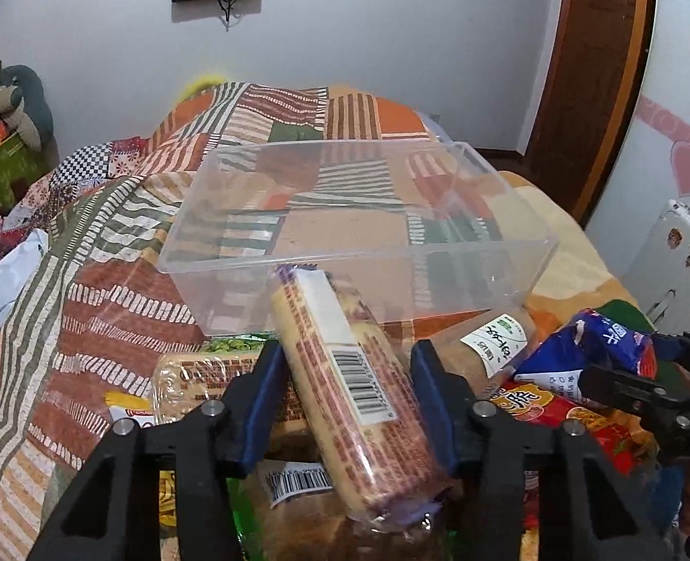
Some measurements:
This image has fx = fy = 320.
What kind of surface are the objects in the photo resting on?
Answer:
A patterned, patchwork-style cloth
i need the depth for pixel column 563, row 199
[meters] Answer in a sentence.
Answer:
Pixel column 563, row 199 sits 1.678 m from the camera.
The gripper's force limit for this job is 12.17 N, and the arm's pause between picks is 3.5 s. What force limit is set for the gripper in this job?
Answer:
The gripper's force limit is set to 12.17 N.
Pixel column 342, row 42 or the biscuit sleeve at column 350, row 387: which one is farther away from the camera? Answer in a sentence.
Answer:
Of the pair pixel column 342, row 42 and the biscuit sleeve at column 350, row 387, the one farther out is pixel column 342, row 42.
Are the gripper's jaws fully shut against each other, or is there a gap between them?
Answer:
There is a gap between the jaws, with a package in it.
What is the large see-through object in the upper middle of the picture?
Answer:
It is an empty clear plastic container.
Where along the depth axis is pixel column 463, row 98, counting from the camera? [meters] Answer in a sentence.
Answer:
The range from the camera to pixel column 463, row 98 is 1.631 m.
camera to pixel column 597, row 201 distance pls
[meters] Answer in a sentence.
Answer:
Pixel column 597, row 201 sits 1.001 m from the camera.
